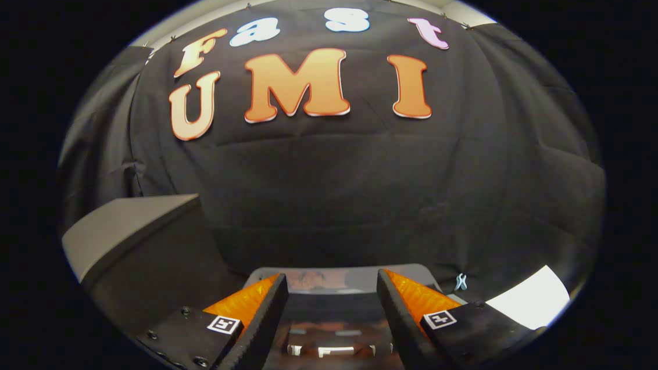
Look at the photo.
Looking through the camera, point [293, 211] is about 678 millimetres away.
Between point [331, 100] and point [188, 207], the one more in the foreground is point [188, 207].
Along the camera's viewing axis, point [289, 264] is 744 millimetres out.
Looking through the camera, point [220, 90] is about 545 millimetres away.
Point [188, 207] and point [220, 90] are 611 millimetres apart.
